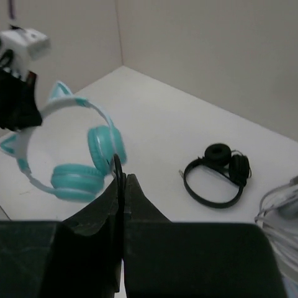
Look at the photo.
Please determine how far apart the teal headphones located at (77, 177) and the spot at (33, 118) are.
around 5.9 in
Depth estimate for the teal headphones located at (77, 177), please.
around 14.1 in
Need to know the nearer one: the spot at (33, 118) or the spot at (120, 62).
the spot at (33, 118)
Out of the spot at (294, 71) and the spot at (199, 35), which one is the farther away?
the spot at (199, 35)
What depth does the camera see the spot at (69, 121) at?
around 31.9 in
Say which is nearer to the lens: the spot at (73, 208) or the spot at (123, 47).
the spot at (73, 208)
